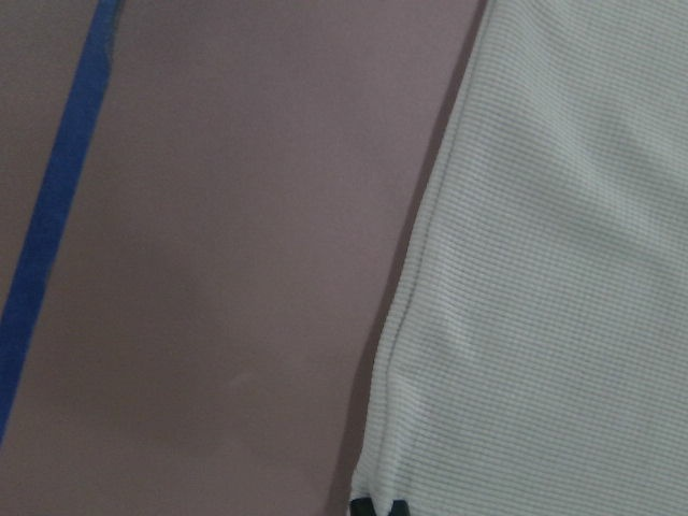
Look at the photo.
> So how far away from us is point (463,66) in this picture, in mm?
Its depth is about 169 mm.
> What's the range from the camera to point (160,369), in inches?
6 in or so.
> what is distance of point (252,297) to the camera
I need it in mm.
158 mm from the camera.
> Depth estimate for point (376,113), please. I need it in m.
That's 0.16 m.
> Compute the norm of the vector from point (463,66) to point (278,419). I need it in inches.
The distance is about 5 in.
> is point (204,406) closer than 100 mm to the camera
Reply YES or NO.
NO.
